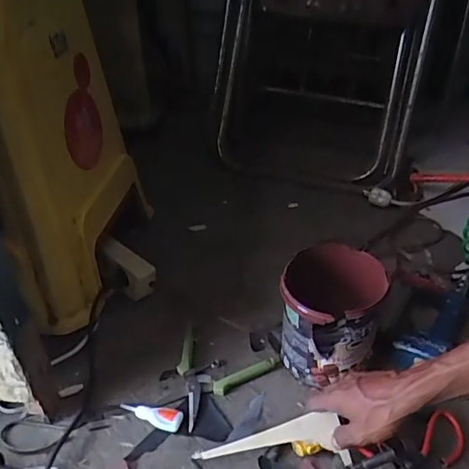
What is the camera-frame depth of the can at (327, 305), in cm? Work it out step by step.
Opposite edges: (320, 243), (319, 387)
True span across the line of sight ~ 20.2 cm
Span in the image = sqrt((320 - 319)**2 + (387 - 243)**2) = 144 px
Focal length ~ 530 px
Depth = focal length * true span / span in the image = 530 * 20.2 / 144 = 74.3 cm
